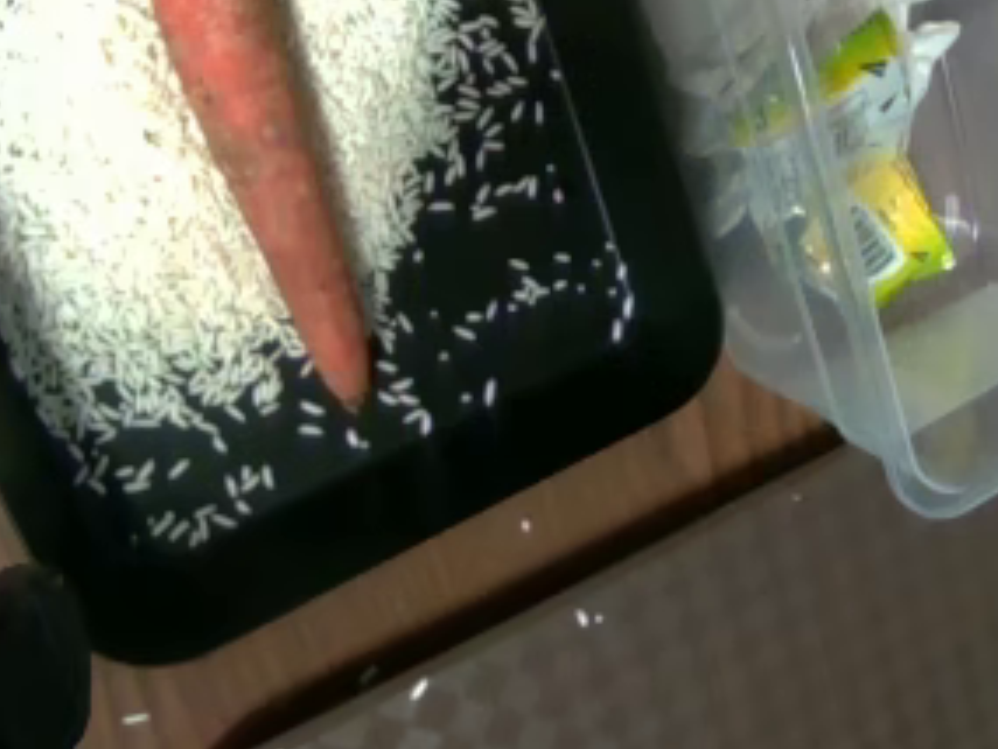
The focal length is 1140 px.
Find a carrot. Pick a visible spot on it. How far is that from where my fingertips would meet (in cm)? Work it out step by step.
Where the fingertips would meet: pixel (592, 621), depth ≈ 9.5 cm
Carrot: pixel (218, 12), depth ≈ 27.1 cm
Forward = object depth - fingertip depth = 27.1 - 9.5 = 17.6 cm
Right of the fingertips ≈ -9.1 cm
Down from the fingertips ≈ -8.3 cm
Straight-line distance = √(forward² + right² + down²) = √(17.6² + (-9.1)² + (-8.3)²) = 21.5 cm
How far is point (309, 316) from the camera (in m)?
0.300
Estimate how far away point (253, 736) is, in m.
0.329
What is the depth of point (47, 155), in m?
0.282
